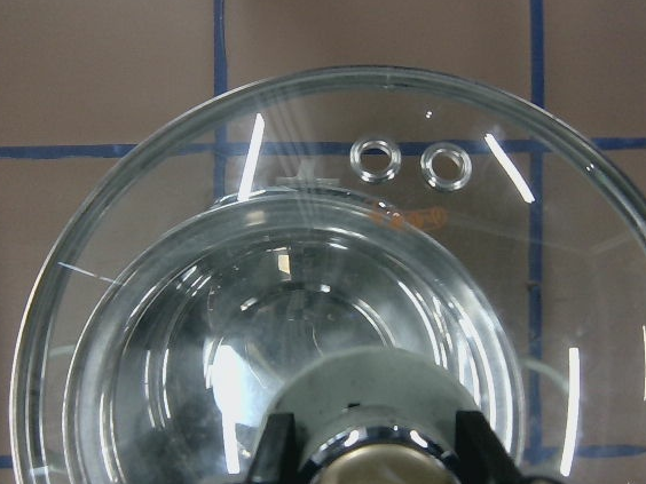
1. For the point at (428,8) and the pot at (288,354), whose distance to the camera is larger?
point at (428,8)
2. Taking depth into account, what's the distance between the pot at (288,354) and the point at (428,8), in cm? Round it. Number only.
28
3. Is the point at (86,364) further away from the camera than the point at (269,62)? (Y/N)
N
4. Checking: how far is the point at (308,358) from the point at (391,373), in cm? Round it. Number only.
14
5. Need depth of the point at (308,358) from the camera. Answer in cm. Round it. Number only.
29
